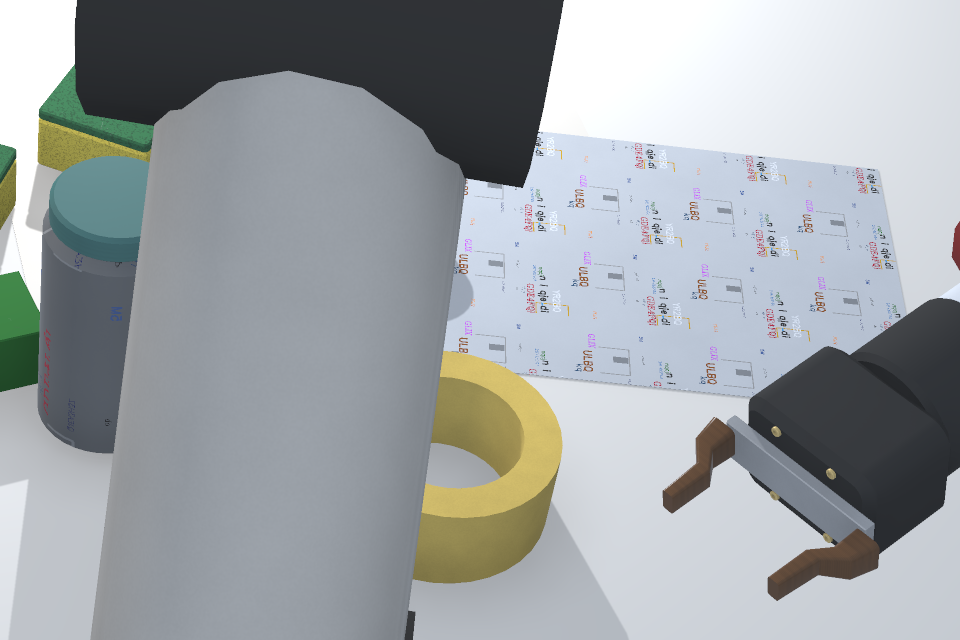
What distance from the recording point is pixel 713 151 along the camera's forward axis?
1.465m

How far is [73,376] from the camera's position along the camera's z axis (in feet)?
3.850

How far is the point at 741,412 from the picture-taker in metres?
1.303

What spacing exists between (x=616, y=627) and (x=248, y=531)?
0.632 meters

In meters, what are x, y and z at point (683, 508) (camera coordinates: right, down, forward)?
(0.104, 0.097, 1.245)

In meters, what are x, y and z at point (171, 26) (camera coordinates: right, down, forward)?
(-0.071, -0.067, 0.554)

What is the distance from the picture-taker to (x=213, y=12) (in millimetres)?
552

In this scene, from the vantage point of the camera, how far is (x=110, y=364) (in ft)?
3.819

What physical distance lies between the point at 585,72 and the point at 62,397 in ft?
1.506

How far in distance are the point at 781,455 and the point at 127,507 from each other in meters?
0.547

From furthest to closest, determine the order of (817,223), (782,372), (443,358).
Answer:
(817,223)
(782,372)
(443,358)

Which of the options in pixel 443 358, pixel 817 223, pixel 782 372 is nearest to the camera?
pixel 443 358

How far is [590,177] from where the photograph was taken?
4.690 ft

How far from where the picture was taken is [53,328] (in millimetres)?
1163

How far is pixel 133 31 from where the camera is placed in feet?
1.822

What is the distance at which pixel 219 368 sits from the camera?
0.567 metres

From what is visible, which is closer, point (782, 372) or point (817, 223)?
point (782, 372)

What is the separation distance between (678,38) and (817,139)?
0.394ft

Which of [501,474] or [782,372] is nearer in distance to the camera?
[501,474]

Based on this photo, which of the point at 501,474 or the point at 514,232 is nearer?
the point at 501,474

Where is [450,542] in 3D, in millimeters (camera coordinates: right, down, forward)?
(-14, 107, 1164)

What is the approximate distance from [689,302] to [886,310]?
11.6cm

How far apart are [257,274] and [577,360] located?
0.758 metres
